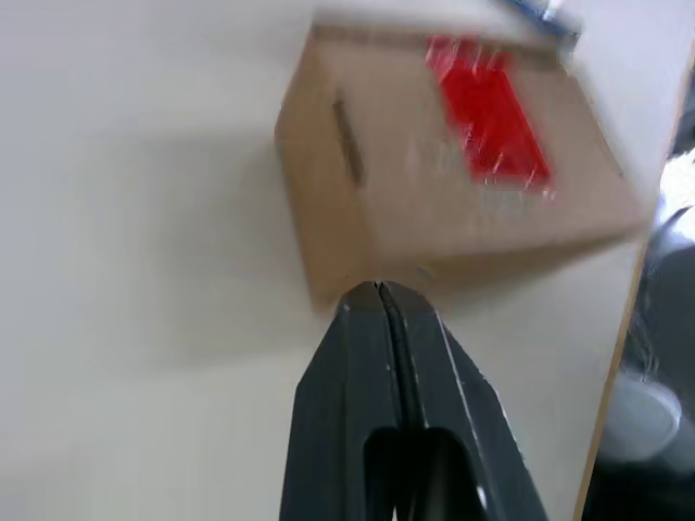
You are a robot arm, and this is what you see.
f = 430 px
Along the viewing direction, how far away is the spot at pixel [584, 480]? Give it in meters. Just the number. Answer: 0.211
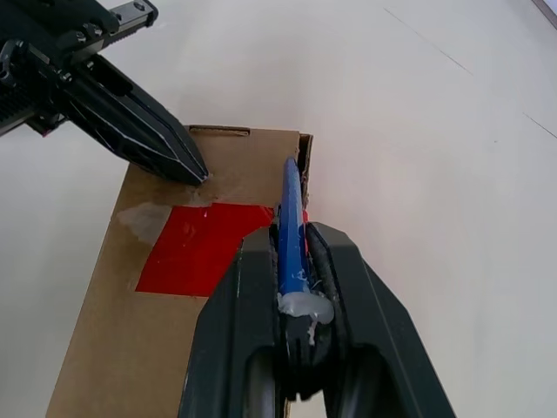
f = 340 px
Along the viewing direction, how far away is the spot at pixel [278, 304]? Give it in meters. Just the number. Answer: 0.063
